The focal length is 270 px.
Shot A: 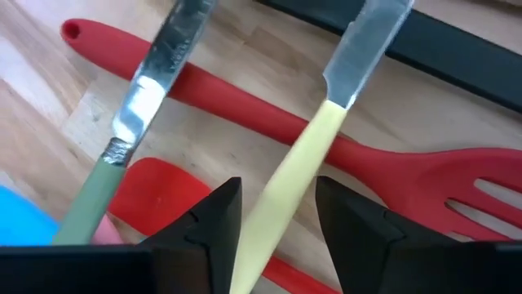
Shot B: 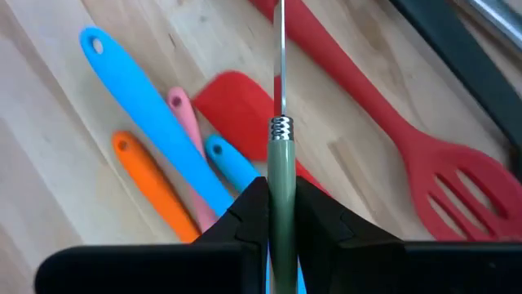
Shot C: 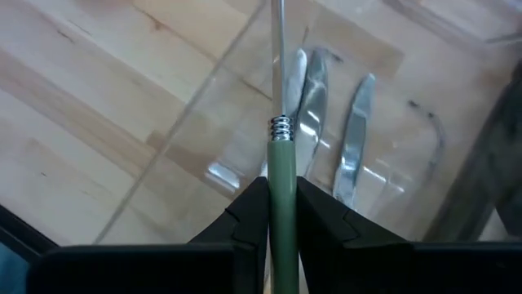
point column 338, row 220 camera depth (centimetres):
7
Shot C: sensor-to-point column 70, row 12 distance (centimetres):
22
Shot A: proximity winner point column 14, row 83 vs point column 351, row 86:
point column 351, row 86
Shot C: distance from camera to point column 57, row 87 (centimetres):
21
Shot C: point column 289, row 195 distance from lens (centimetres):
9
